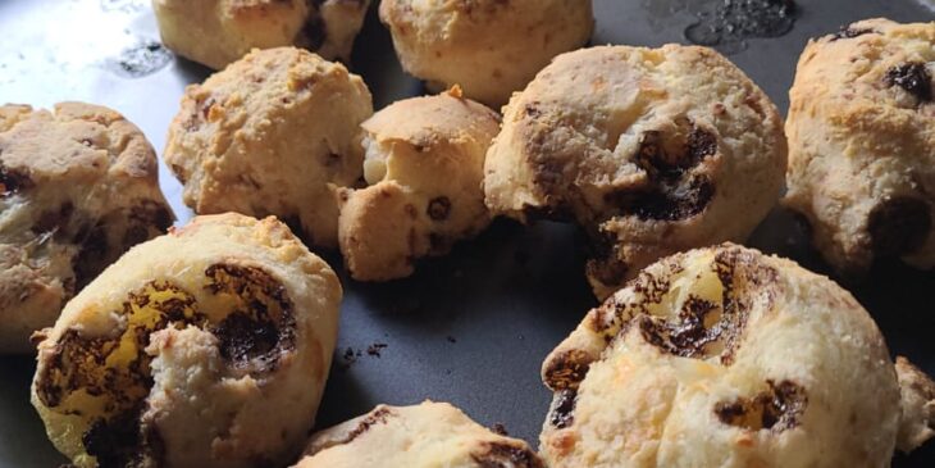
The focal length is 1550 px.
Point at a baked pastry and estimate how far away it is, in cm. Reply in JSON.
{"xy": [638, 153], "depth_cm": 31.2}
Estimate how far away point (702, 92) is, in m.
0.321
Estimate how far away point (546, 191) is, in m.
0.311
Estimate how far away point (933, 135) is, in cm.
31.6
